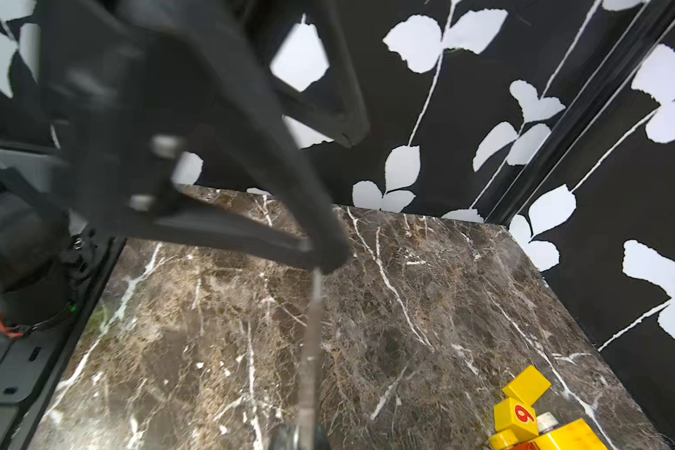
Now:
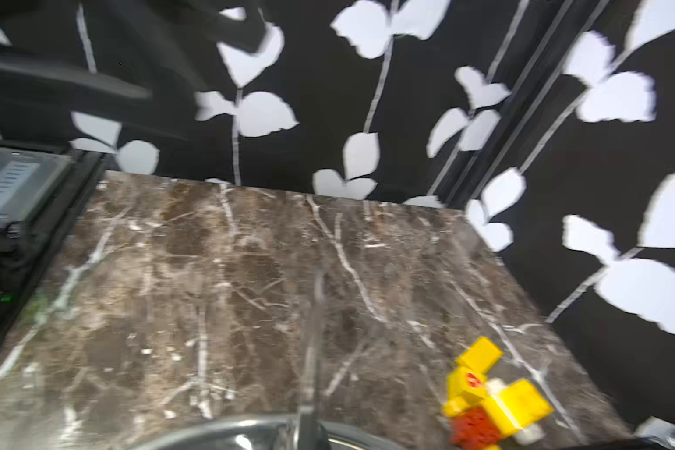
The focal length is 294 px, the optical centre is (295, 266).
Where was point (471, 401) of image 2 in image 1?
[521, 435]
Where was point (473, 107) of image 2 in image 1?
[525, 121]
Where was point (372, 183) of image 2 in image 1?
[411, 196]
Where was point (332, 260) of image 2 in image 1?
[373, 277]
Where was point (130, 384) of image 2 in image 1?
[186, 397]
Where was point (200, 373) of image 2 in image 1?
[250, 390]
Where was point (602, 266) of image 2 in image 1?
[668, 298]
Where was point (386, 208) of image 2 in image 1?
[426, 222]
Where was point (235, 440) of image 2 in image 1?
out of view
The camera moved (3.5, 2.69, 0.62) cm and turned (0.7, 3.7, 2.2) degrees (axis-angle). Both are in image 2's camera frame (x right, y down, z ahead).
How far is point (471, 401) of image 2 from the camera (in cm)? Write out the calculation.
Same point in image 1: (521, 435)
Lens distortion: small, but non-square pixels can throw off triangulation
Estimated depth: about 32.1 cm
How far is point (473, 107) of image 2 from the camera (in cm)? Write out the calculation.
Same point in image 1: (525, 121)
Lens distortion: small, but non-square pixels can throw off triangulation
Estimated depth: about 55.4 cm
